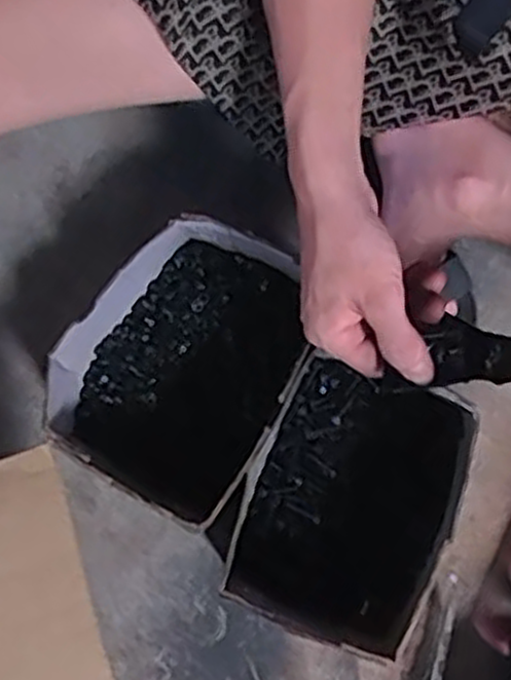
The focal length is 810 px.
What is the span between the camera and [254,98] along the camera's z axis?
52.6 centimetres

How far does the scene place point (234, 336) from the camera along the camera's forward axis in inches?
26.36

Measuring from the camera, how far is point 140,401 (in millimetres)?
678

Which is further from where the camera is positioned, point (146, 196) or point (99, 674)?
point (146, 196)

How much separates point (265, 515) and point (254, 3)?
0.389 metres

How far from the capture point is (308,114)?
1.448ft

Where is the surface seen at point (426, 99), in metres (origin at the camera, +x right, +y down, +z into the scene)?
(0.112, -0.158, 0.513)

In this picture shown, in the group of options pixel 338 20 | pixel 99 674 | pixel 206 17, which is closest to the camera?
pixel 338 20

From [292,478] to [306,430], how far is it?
0.128 feet

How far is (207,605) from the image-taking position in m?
0.672

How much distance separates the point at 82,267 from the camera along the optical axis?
71.5 cm

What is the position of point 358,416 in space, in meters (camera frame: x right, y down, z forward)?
(0.084, 0.061, 0.662)

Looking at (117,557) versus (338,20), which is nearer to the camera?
(338,20)

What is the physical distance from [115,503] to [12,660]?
0.172 metres

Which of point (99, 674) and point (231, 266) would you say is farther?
point (231, 266)

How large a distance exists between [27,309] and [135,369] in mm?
118

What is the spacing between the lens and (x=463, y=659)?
2.110 ft

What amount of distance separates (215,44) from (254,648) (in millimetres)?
461

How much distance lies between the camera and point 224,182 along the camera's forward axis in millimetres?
699

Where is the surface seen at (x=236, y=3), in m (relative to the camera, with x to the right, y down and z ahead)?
(-0.012, -0.207, 0.480)

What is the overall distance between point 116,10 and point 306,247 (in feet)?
0.603

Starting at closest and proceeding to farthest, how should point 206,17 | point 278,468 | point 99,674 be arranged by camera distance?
point 206,17
point 99,674
point 278,468

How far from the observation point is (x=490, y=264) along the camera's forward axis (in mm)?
678
